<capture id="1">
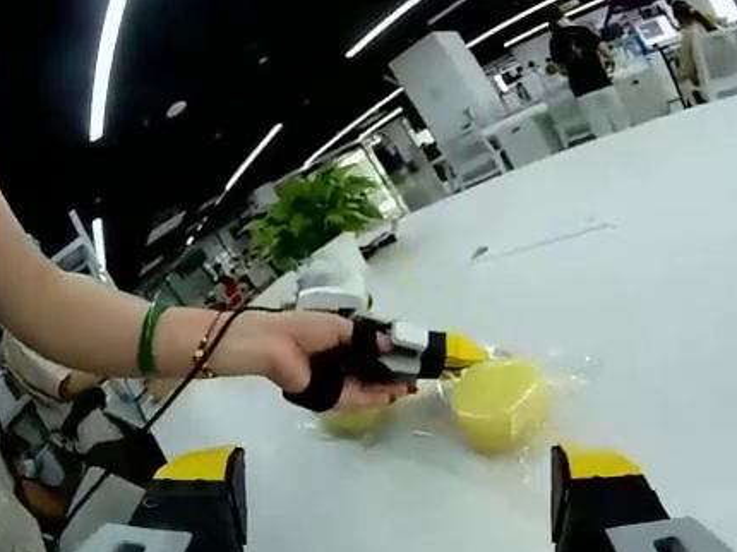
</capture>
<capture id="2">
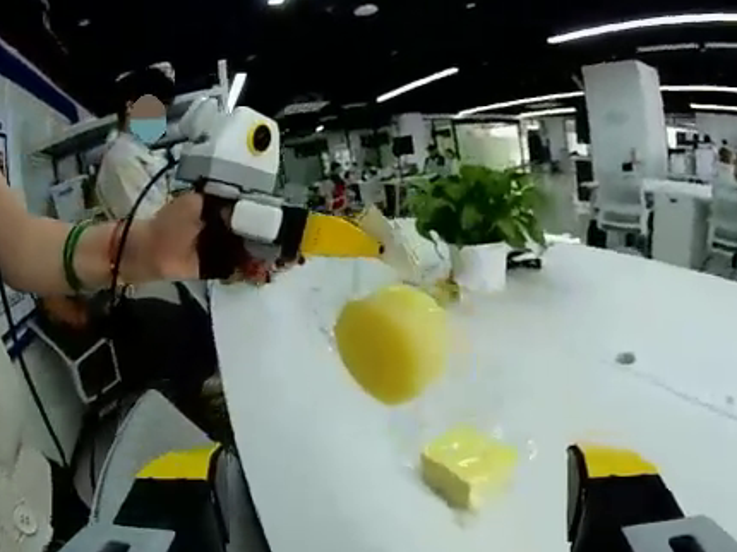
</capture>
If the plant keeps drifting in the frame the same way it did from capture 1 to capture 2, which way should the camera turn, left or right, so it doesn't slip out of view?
right
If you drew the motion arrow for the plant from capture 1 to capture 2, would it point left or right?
right
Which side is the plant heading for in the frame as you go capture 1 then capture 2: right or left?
right
